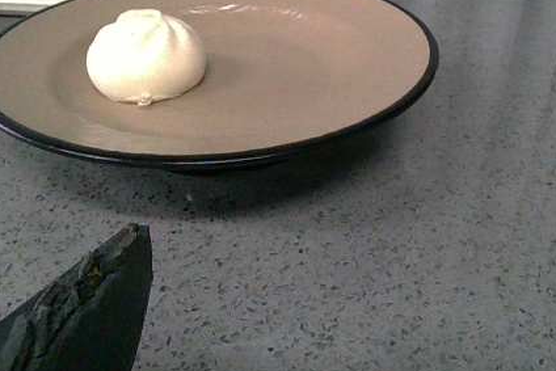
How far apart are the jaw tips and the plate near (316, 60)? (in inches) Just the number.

8.3

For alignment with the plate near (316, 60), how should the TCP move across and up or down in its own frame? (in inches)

left: 0.2, down: 2.0

